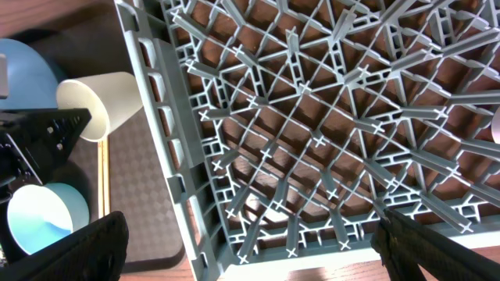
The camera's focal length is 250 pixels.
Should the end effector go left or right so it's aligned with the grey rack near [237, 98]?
left
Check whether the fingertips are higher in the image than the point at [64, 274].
yes
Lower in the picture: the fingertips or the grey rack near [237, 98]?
the fingertips
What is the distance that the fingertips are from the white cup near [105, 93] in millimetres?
277
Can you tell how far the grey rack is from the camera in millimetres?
336
